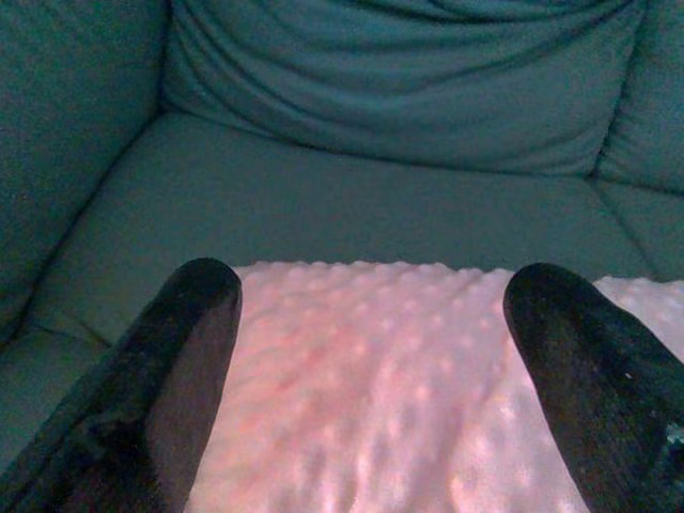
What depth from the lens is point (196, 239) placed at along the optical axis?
345 millimetres

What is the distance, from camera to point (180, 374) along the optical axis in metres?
0.07

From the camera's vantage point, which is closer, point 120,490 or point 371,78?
point 120,490

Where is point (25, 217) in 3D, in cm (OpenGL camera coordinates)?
(-21.3, 2.6, -28.3)

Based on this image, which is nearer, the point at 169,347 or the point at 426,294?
the point at 169,347

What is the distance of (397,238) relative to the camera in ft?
1.27

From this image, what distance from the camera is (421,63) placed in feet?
1.35

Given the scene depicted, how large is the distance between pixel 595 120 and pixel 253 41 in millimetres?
387

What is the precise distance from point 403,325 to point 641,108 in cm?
46.5

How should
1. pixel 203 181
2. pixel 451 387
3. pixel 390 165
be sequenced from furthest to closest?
pixel 390 165 > pixel 203 181 > pixel 451 387

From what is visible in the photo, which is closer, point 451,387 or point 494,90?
point 451,387

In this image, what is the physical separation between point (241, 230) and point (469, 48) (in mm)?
279

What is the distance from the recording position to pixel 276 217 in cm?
37.8

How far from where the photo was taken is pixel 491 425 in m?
0.19

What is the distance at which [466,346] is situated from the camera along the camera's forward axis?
0.22 meters

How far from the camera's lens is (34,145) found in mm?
287

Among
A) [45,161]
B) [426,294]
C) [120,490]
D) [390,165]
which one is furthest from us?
[390,165]

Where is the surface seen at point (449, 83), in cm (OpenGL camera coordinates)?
(10.2, 17.2, -42.6)

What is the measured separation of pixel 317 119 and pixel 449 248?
18.1cm

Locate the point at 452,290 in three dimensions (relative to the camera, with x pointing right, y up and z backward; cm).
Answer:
(6.2, -1.9, -25.3)

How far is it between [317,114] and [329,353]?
11.22 inches

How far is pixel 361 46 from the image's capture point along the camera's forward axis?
398 mm

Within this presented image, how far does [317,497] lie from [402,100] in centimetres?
36.3
